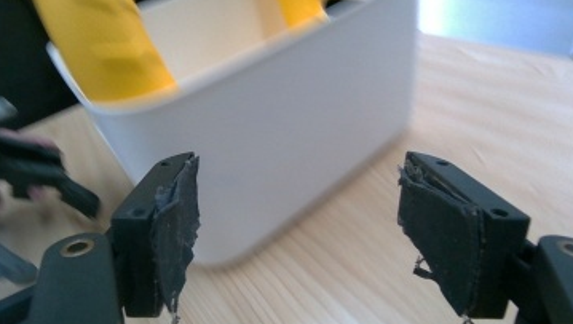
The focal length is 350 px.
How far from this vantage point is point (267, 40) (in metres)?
0.375

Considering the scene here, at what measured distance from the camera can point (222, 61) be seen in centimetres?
36.1

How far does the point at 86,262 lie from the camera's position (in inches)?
2.44

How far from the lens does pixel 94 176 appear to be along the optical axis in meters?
0.367

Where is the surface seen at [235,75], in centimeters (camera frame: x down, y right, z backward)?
(-4.6, -2.7, -18.3)

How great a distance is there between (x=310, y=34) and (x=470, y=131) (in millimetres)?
206

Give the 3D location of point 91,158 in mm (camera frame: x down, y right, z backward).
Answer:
(-4, -228, -393)

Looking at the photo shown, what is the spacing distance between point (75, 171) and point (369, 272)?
33.3 centimetres

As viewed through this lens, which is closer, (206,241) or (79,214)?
(206,241)

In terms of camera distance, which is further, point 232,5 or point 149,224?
point 232,5

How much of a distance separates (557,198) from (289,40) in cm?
22.4

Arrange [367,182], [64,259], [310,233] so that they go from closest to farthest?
1. [64,259]
2. [310,233]
3. [367,182]

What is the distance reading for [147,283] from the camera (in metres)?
0.072

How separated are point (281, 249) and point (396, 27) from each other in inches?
7.24

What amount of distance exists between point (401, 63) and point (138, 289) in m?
0.264

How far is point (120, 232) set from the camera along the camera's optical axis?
69 mm

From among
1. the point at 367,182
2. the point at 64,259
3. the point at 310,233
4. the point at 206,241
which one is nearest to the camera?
the point at 64,259

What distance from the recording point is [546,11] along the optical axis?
4.396 feet

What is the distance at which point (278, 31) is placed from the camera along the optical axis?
14.74 inches

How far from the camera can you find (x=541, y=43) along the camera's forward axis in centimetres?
140.2

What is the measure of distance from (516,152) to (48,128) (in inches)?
21.87

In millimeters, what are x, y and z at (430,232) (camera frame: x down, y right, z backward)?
(18, 36, -90)

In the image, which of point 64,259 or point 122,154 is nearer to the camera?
point 64,259
